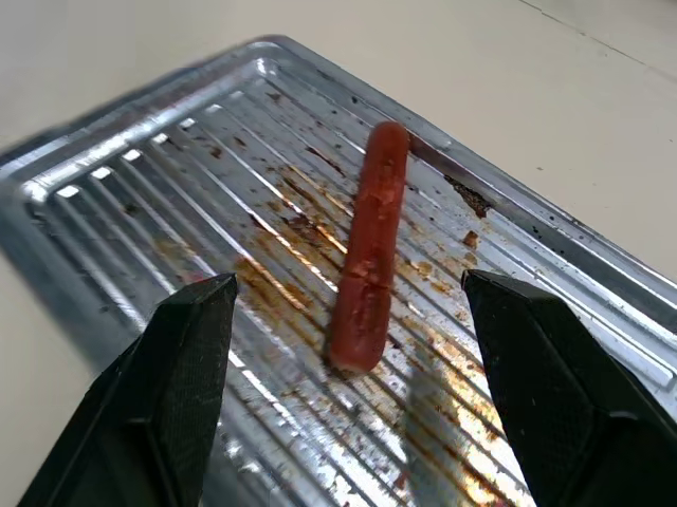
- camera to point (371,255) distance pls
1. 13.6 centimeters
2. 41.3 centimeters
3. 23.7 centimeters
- 1.
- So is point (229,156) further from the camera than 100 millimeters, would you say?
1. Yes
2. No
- 1.
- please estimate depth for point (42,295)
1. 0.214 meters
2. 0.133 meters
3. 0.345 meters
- 2.
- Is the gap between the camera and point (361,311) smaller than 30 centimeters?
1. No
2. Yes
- 2.
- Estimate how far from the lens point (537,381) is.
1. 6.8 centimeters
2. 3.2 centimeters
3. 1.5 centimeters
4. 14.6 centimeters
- 1.
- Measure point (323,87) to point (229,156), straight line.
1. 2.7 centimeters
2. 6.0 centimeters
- 2.
